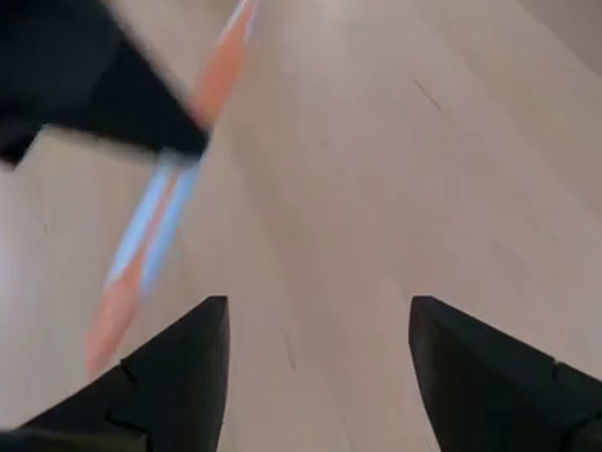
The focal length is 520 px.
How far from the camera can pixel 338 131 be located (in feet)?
0.989

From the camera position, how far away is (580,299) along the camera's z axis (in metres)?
0.218

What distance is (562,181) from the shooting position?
246 mm

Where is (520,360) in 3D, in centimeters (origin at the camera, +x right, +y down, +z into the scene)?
(3.2, 1.9, 7.6)

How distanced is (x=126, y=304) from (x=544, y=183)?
196mm

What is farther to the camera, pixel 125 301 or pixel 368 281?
pixel 368 281

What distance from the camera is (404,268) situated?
248mm

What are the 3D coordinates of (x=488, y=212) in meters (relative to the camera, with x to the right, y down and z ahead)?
(0.088, -0.006, 0.249)

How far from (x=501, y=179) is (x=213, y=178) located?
159 millimetres

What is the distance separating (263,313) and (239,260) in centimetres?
3.5

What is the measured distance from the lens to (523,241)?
0.237m

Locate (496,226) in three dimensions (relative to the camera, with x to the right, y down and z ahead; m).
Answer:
(0.089, 0.000, 0.244)

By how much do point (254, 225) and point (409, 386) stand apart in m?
0.118

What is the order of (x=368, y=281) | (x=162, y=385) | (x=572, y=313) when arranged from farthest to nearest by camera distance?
1. (x=368, y=281)
2. (x=572, y=313)
3. (x=162, y=385)

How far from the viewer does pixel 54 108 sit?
0.489ft

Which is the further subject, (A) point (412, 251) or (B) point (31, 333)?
(B) point (31, 333)

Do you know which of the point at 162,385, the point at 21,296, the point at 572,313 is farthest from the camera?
the point at 21,296

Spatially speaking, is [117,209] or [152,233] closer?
[152,233]

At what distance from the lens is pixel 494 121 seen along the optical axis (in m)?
0.273

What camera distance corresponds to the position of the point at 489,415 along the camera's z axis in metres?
0.076

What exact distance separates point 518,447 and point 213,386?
46mm

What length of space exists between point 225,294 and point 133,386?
0.206 metres

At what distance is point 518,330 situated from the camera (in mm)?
219
